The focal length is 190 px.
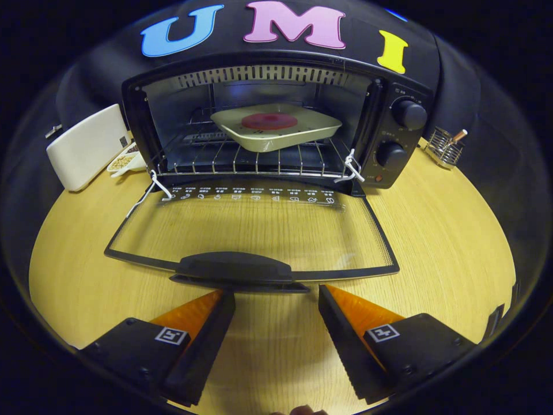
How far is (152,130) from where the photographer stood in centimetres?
17.1

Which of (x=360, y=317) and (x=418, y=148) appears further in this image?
(x=418, y=148)

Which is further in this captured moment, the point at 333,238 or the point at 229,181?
the point at 229,181

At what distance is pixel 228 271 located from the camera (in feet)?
0.402

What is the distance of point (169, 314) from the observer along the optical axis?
0.280ft

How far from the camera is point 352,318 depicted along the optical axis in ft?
0.281

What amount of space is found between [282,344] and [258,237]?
4.88 inches

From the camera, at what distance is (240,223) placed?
0.205 metres

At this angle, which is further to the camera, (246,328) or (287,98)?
(287,98)

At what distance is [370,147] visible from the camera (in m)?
0.182

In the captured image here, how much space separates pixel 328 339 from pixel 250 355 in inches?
2.64

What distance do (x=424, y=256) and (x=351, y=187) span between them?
144 mm

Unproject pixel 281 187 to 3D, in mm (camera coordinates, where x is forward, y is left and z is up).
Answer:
(251, -7, 31)

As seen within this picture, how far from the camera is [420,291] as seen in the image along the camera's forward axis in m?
0.145

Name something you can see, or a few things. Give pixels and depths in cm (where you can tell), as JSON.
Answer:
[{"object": "wire holder", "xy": [444, 146]}, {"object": "wire rack", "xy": [246, 165]}, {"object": "white box", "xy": [84, 146]}, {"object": "light wooden table", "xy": [447, 242]}, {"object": "cream square plate", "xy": [277, 129], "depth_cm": 19.9}, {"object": "black toaster oven", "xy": [396, 74]}]

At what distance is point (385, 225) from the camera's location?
0.218 meters

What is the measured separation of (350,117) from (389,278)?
21.5 cm

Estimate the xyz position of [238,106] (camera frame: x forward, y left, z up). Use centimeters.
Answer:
(30.5, 7.1, 22.1)
